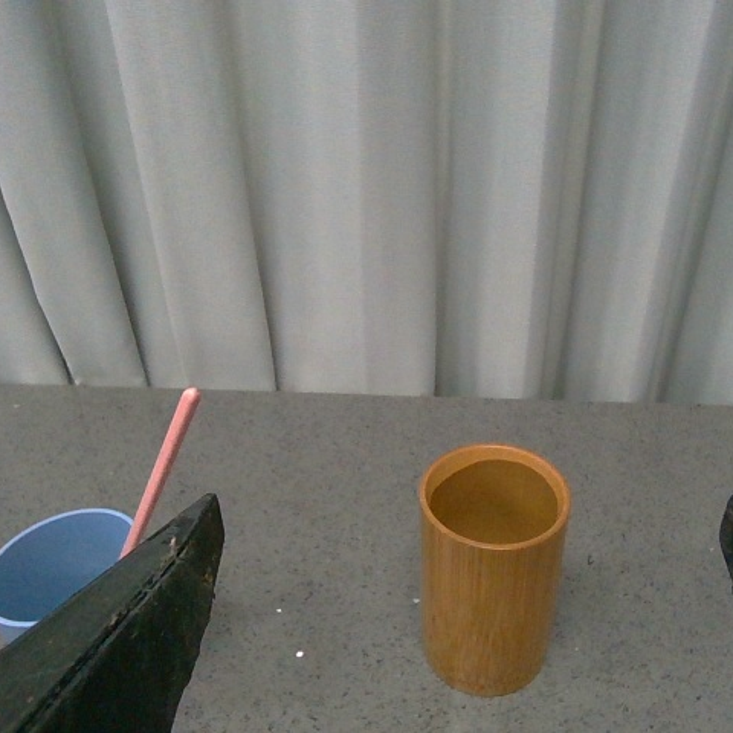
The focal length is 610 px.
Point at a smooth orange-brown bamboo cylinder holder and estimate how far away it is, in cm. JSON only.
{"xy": [495, 504], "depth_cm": 37.5}
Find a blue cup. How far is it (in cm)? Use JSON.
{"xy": [64, 550], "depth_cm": 35.4}
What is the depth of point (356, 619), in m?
0.411
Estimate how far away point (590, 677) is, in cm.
37.4
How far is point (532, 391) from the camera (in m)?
0.650
